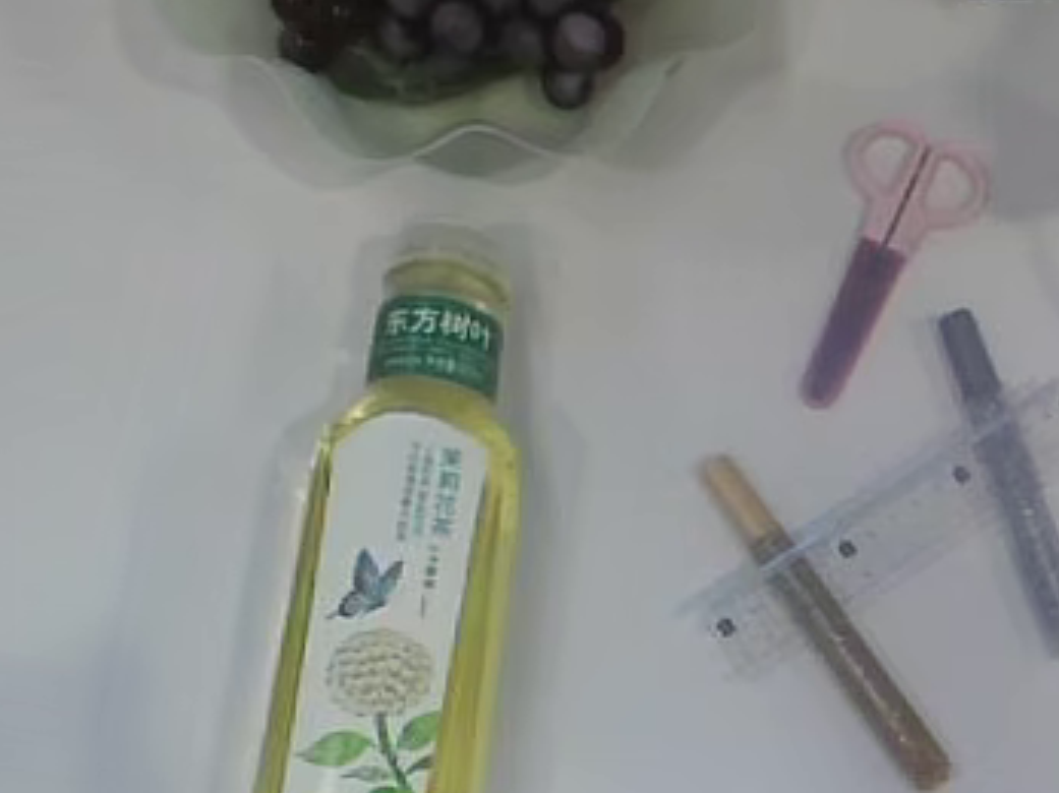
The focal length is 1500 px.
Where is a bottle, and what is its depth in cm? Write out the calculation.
Pixel: (404, 605)
Opposite edges: (299, 545), (512, 583)
Apparent size = √((512 − 299)² + (583 − 545)²) = 216 px
Actual size ≈ 6.3 cm
Depth = focal length × actual size ÷ apparent size = 1500 × 6.3 ÷ 216 = 43.8 cm
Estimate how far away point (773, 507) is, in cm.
51.0
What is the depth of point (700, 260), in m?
0.54
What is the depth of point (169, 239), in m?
0.51
